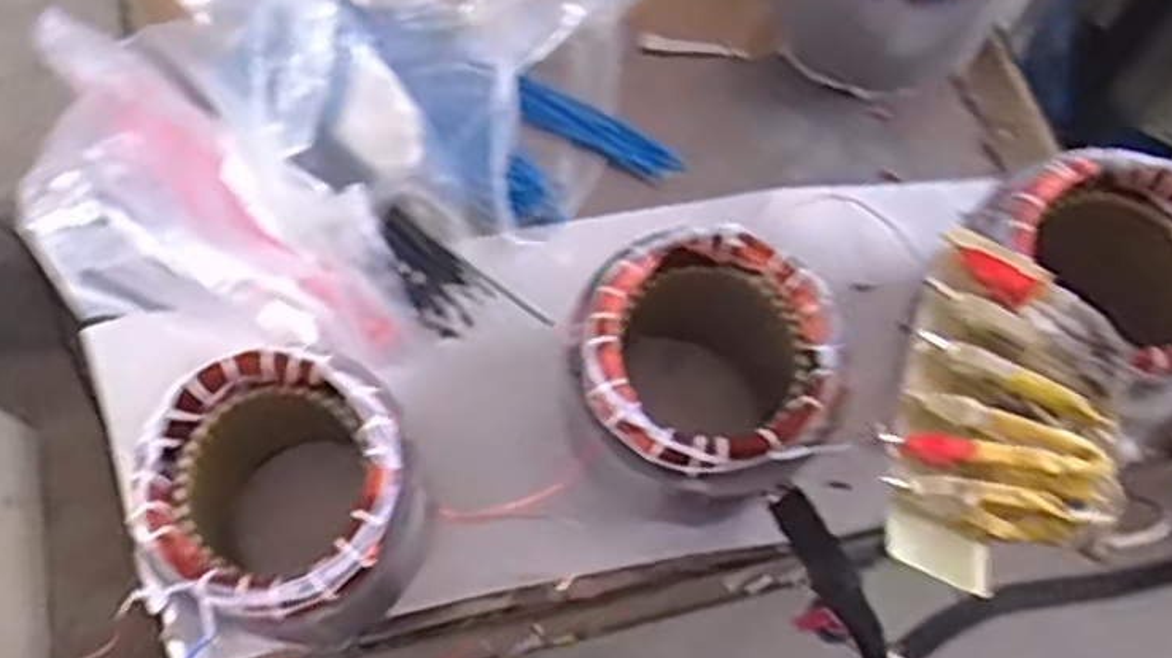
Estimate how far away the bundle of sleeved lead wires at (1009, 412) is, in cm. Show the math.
Endpoints: (974, 232), (976, 597)
Actual span ≈ 18.4 cm
Span in the image = √((976 - 974)² + (597 - 232)²) = 365 px
Focal length ≈ 1060 px
Depth = focal length × actual span / span in the image = 1060 × 18.4 / 365 = 53.4 cm
